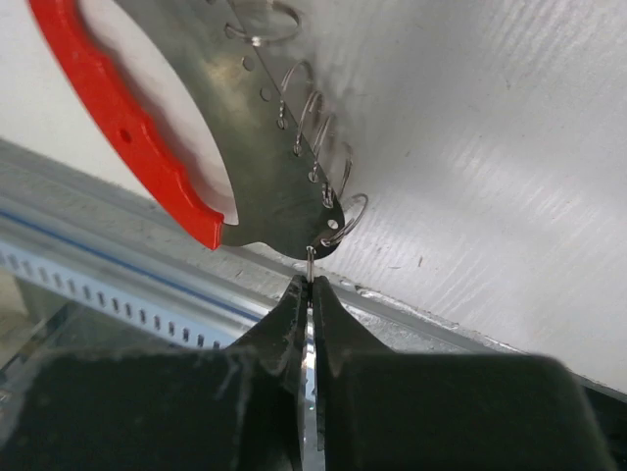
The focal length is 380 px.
### which one is more distant pixel x=258, y=184 or pixel x=173, y=340
Looks like pixel x=173, y=340.

### which one is more distant pixel x=115, y=29 or pixel x=485, y=26
Looks like pixel x=115, y=29.

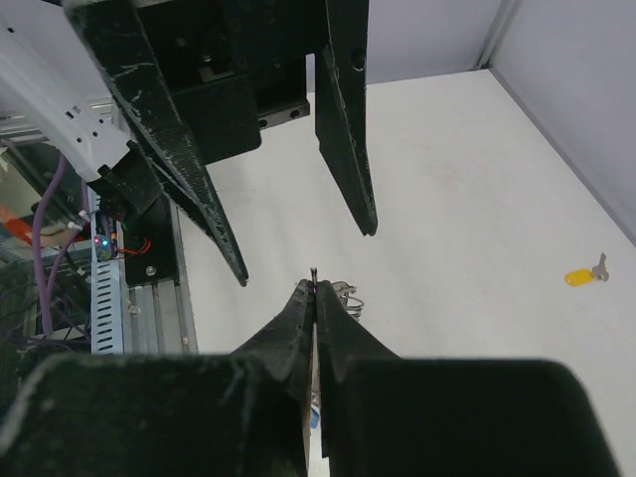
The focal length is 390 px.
### which one is more distant pixel x=106, y=313 or pixel x=304, y=290
Looks like pixel x=106, y=313.

### which one is more distant pixel x=437, y=92 or pixel x=267, y=249
Looks like pixel x=437, y=92.

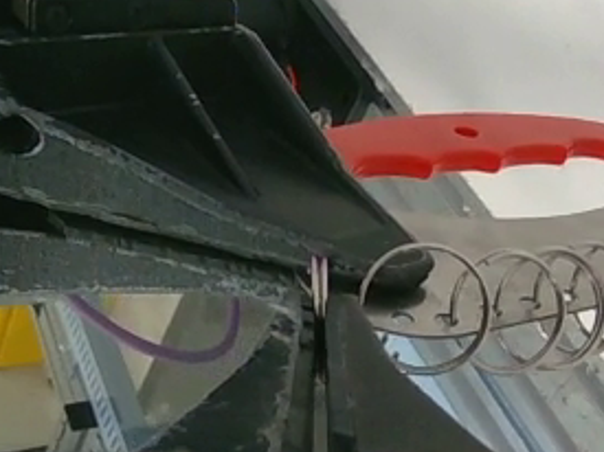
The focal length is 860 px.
### which one is more distant pixel x=350, y=16 or pixel x=86, y=148
Looks like pixel x=350, y=16.

### which one is more distant pixel x=435, y=260 or pixel x=521, y=176
Looks like pixel x=521, y=176.

